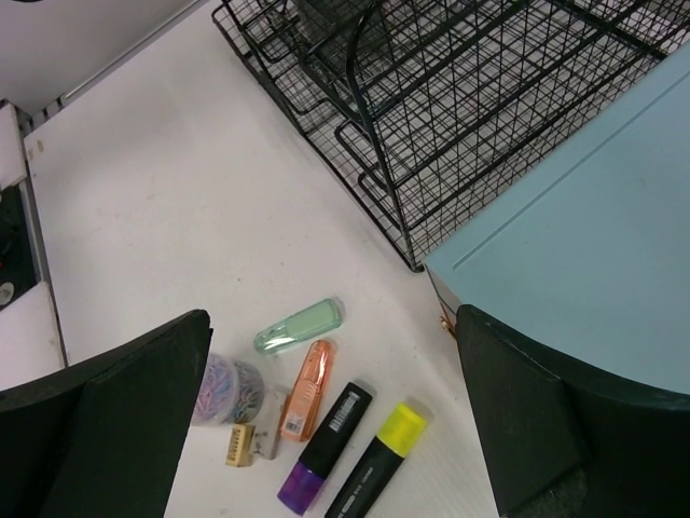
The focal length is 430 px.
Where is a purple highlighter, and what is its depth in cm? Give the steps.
Location: (315, 464)
Endpoints: (310, 440), (339, 457)
Span in pixels = √((339 - 310)² + (457 - 440)²) = 34 px
Actual span ≈ 2.6 cm
Depth = focal length · actual span / span in pixels = 430 · 2.6 / 34 = 32.9 cm
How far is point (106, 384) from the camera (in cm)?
8.6
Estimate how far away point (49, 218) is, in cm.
56.8
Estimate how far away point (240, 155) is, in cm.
50.2
